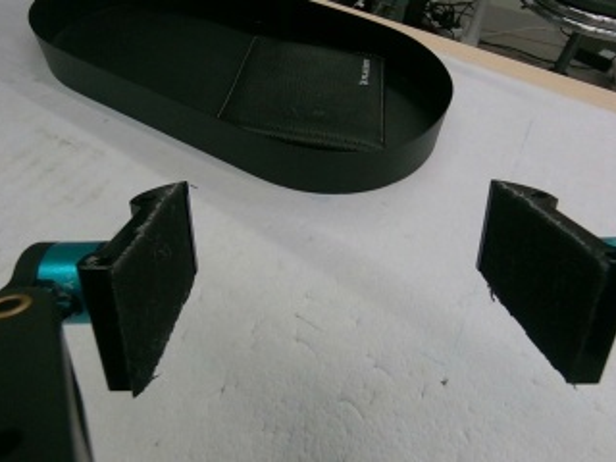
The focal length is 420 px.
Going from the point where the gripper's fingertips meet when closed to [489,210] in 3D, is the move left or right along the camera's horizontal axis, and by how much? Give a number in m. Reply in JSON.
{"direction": "right", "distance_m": 0.042}

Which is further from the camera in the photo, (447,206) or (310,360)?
(447,206)

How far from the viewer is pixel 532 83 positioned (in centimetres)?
32.9

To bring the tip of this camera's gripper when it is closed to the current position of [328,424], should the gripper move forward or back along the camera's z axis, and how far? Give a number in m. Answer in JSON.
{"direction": "forward", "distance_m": 0.041}

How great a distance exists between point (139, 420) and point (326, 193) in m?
0.138

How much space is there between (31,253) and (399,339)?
0.459 ft

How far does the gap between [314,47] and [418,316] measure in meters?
0.223

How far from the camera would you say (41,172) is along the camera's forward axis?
0.724ft

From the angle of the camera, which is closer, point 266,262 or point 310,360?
point 310,360

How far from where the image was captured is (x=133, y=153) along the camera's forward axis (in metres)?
0.237

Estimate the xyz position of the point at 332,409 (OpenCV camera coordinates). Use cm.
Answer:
(0.9, 6.7, 15.7)

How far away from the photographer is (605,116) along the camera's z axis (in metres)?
0.305

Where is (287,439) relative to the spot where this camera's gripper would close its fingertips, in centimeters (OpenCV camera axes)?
(-1.5, 6.6, 3.6)

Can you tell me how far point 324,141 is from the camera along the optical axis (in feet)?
0.772

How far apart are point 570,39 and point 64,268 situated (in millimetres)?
1153

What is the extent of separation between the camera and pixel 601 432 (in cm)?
16.0

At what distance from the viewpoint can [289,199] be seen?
225mm

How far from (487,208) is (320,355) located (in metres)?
0.091

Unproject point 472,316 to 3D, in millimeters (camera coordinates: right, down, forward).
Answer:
(74, 39, 188)

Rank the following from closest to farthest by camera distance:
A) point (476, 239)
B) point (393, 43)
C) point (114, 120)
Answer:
point (476, 239)
point (114, 120)
point (393, 43)

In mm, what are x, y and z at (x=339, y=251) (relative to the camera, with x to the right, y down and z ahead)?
(16, 10, 205)

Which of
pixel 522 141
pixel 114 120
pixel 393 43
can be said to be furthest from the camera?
pixel 393 43

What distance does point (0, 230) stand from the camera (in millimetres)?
195

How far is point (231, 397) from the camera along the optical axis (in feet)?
0.514

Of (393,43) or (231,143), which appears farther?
(393,43)

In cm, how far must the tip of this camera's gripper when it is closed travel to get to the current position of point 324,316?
7.5

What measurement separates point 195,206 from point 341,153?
0.080 metres
